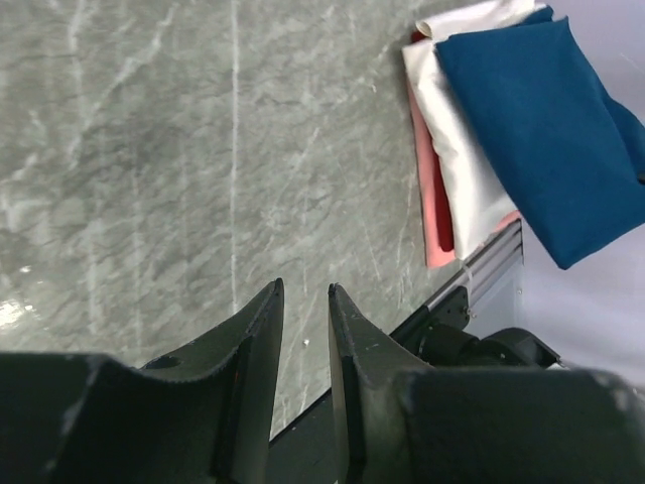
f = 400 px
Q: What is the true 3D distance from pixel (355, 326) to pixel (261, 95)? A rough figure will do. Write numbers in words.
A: Twenty-six centimetres.
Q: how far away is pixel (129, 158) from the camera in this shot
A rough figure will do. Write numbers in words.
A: Twenty-six centimetres.
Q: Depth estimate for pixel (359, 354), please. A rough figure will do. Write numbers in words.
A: Eight centimetres.
